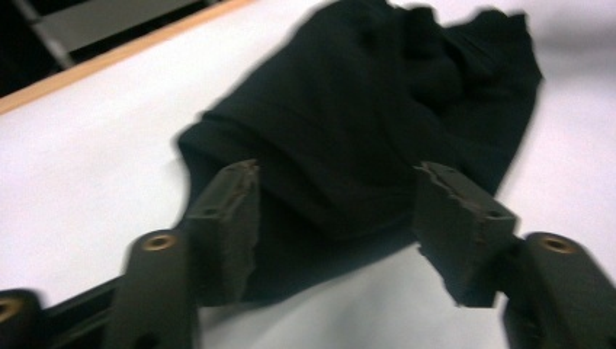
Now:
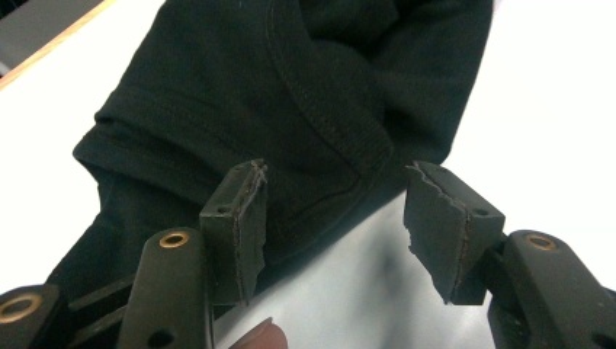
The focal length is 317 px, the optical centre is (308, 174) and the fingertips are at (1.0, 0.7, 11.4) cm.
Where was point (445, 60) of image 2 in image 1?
[494, 134]
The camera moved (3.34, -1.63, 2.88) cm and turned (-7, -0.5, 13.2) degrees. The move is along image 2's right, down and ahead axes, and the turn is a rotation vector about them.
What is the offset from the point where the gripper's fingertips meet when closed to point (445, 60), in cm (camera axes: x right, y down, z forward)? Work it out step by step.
Same point in image 1: (494, 134)
Lens distortion: small
Corrected for the turn = (494, 134) rotated by (7, 0.5, -13.2) degrees = (485, 50)
Disparity in x = 485 - 445 = 40 px
Pixels from centre = 485 - 308 = 177 px
Depth = (focal length * move right - pixels from centre * move ahead) / disparity = (317 * 3.34 - 177 * 2.88) / 40 = (1058.78 - 509.76) / 40 = 549.02 / 40 = 13.7 cm
Right of the camera = (x - centre x) * depth / focal length = (445 - 308) * 13.7 / 317 = 5.9 cm
Down from the camera = (y - centre y) * depth / focal length = (60 - 174) * 13.7 / 317 = -4.9 cm
Offset = (right, down, depth) - fingertips = (5.9, -4.9, 13.7) - (1.0, 0.7, 11.4) = (4.9, -5.6, 2.3) cm
Would closing now pinch that exact spot? no
